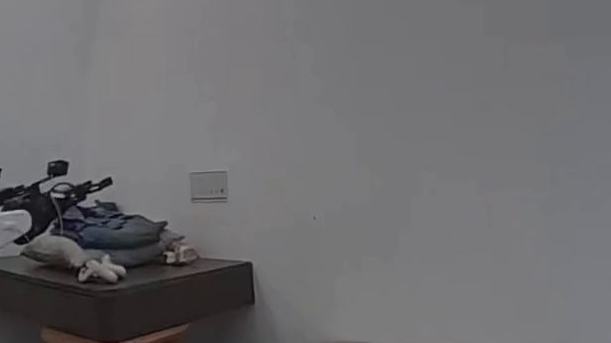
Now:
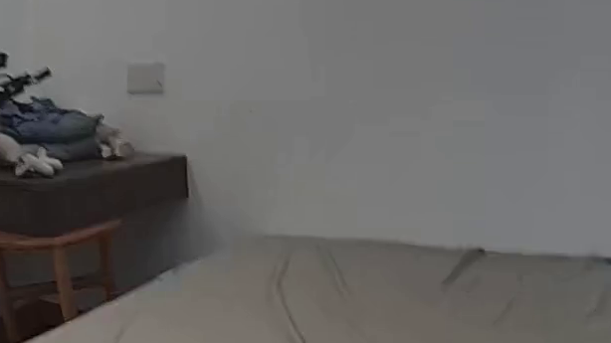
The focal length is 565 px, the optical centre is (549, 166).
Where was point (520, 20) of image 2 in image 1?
[579, 118]
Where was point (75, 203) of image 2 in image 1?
[139, 308]
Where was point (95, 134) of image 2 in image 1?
[159, 240]
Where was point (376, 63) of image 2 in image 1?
[437, 168]
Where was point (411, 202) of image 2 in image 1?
[478, 306]
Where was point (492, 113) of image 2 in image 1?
[556, 214]
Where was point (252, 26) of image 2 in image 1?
[311, 134]
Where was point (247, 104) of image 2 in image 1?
[310, 212]
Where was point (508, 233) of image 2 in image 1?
[578, 333]
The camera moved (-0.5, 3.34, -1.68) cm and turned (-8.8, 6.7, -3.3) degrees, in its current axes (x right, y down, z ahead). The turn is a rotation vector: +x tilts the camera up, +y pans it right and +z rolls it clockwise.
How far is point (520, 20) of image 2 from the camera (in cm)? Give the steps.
Same point in image 1: (579, 118)
Lens distortion: small
Without the rotation = (579, 118) rotated by (8.8, -6.7, 3.3) degrees = (518, 29)
Parallax in y = 29 - 20 = 9 px, too small to triangulate
Estimated depth ~ 145.2 cm
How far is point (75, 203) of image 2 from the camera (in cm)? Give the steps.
Same point in image 1: (139, 308)
Lens distortion: too large to triangulate
Estimated depth ~ 108.9 cm
